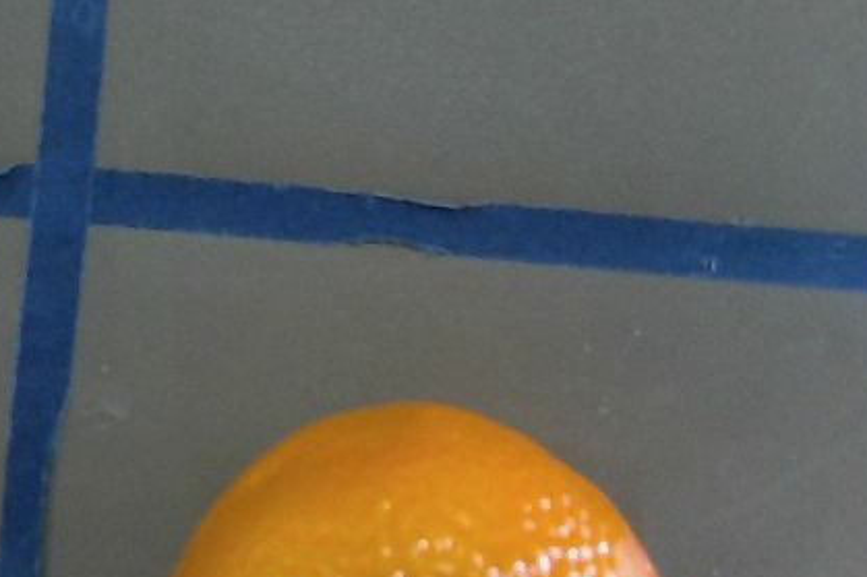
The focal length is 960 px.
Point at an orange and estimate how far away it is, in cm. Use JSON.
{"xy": [404, 528], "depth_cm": 12.2}
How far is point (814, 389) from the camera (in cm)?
16.6
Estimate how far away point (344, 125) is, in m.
0.166
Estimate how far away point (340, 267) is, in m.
0.166
